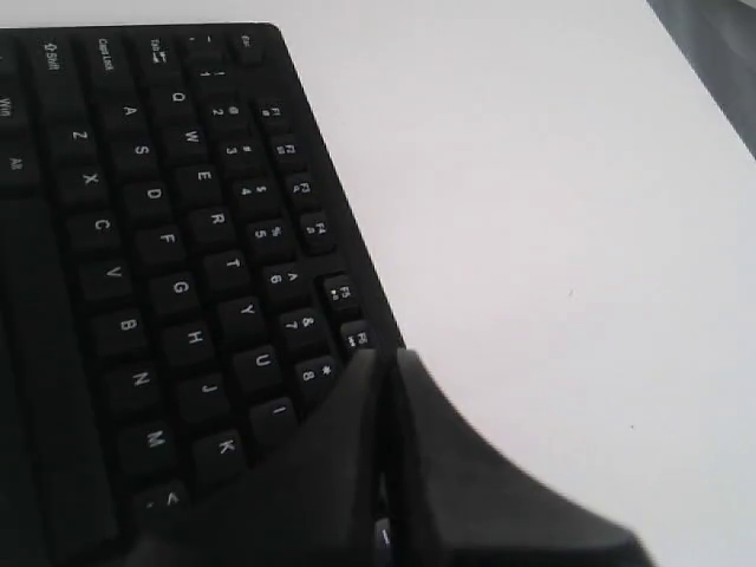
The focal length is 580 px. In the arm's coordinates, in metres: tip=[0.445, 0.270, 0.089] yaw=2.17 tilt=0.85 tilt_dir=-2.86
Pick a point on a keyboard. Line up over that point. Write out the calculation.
Keyboard: pixel (193, 294)
Spot straight below the gripper: (276, 469)
Error right in the image ≈ -0.038 m
Error up in the image ≈ 0.054 m
Image right, in the arm's axes = (cos(yaw), sin(yaw)) = (cos(2.17), sin(2.17)) = (-0.564, 0.826)
Image up, in the arm's axes = (-sin(yaw), cos(yaw)) = (-0.826, -0.564)
Move = error right · image right + error up · image up = -0.038 · (-0.564, 0.826) + 0.054 · (-0.826, -0.564) = (-0.023, -0.062) m
Goal = tip + move = (0.445, 0.270) + (-0.023, -0.062) = (0.422, 0.208) m
Distance to move = √((-0.023)² + (-0.062)²) = 0.066 m
Lined up already (within 0.02 m)? 0.066 ≥ 0.02, so no
